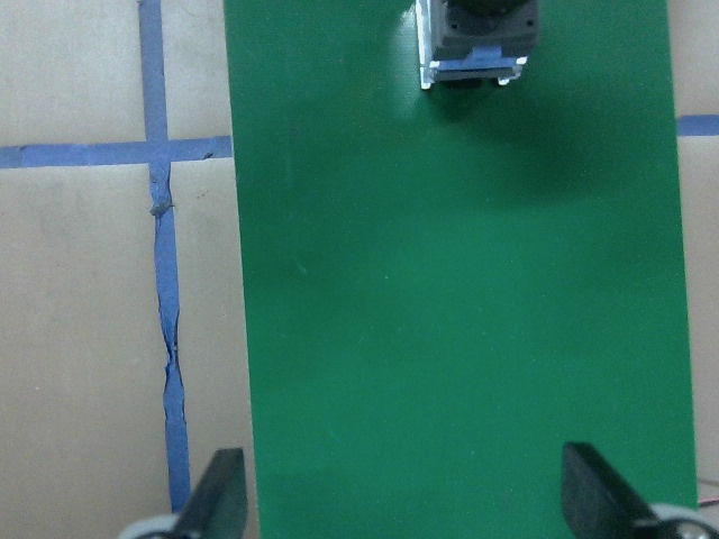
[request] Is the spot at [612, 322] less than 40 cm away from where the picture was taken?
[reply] Yes.
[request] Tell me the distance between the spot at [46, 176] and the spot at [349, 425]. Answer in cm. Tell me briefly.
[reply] 18.2 cm or so.
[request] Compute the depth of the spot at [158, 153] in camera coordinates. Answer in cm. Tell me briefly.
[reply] Roughly 24.1 cm.
